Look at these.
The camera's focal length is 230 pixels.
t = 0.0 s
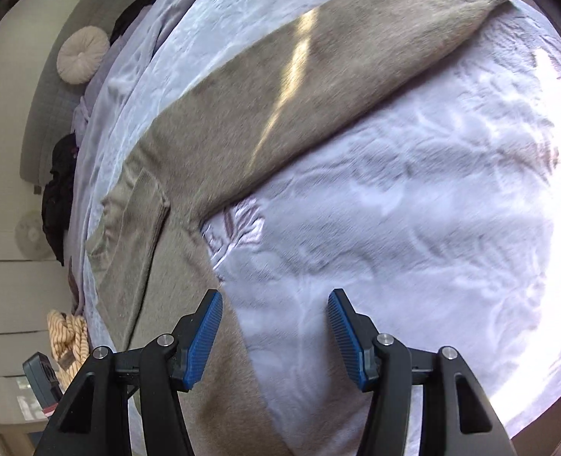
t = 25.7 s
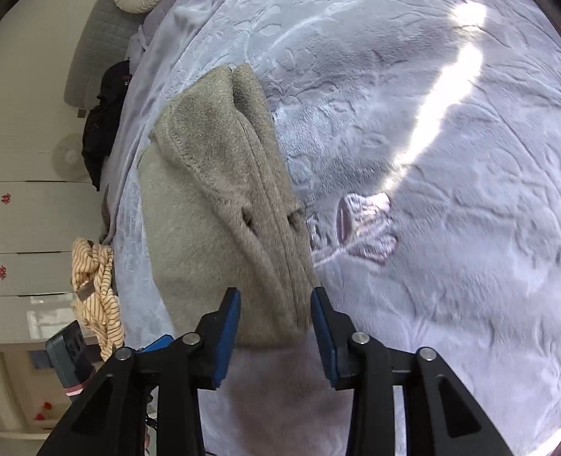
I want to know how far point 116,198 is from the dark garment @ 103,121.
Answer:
~51.8 cm
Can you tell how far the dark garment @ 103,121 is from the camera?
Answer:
~77.3 cm
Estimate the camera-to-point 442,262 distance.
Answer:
~9.6 cm
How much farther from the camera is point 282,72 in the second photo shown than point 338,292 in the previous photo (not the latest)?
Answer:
5.7 cm
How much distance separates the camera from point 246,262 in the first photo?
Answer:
~16.7 cm
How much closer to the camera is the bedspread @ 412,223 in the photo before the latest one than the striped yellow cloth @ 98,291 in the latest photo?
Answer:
53.9 cm
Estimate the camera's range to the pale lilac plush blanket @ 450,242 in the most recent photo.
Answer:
~9.4 cm
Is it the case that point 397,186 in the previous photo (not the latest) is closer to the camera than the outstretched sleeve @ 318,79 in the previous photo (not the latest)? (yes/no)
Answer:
yes
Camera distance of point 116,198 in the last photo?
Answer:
~62.3 cm
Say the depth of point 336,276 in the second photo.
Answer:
~14.2 cm
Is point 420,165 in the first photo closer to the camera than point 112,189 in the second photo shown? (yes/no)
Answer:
yes
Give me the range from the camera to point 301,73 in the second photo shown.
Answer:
~15.4 cm
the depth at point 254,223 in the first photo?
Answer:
~16.4 cm
